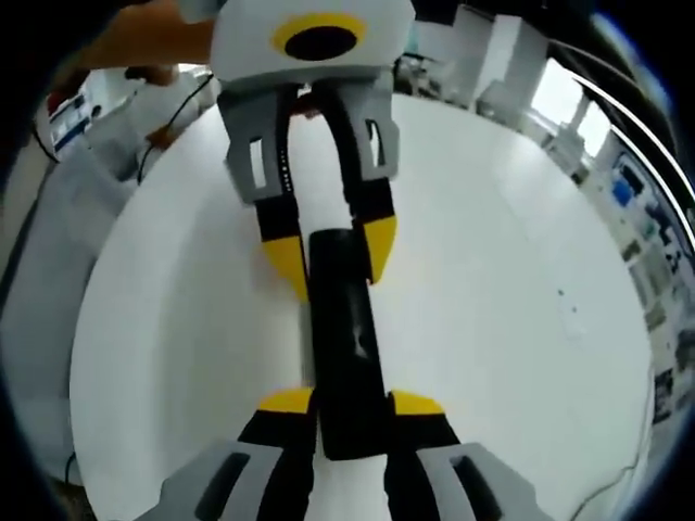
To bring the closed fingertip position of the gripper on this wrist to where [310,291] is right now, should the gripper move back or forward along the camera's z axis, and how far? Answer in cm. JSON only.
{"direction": "forward", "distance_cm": 2.4}

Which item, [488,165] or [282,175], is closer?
[282,175]

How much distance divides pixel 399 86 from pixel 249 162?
2.166 metres

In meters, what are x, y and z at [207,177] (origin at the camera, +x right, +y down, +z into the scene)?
(-0.186, -0.133, 0.240)

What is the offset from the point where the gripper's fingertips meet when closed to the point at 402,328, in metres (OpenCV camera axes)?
(0.028, -0.018, 0.038)

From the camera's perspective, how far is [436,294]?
7.19 inches

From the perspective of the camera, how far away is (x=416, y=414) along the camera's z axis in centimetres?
7.8

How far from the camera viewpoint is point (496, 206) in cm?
26.3

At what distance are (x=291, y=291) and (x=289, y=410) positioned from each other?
10.6 centimetres

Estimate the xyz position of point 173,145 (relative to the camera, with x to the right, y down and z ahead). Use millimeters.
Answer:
(-348, -262, 296)

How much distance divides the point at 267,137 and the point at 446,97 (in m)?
2.560

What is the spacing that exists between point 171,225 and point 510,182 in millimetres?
520

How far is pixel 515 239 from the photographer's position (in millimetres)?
234

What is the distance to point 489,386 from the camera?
0.474 ft

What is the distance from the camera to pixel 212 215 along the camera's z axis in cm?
20.6

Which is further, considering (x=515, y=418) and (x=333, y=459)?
(x=515, y=418)

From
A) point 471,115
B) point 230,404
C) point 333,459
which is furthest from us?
point 471,115

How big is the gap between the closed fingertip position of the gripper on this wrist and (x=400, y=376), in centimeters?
3.3

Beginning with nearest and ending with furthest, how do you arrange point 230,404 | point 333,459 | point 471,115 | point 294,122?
point 333,459
point 230,404
point 294,122
point 471,115

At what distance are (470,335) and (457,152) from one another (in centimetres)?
33.4

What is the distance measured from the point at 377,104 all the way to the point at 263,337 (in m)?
0.165

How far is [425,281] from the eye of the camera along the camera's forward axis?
0.188 metres

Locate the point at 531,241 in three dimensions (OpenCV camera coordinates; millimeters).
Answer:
(249, -50, 238)

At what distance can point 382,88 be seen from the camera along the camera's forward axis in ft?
0.299

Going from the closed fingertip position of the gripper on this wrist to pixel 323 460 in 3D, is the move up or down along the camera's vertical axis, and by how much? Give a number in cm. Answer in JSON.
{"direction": "down", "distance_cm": 6.3}

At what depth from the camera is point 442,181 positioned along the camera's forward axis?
0.889 ft

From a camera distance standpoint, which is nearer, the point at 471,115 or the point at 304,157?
the point at 304,157
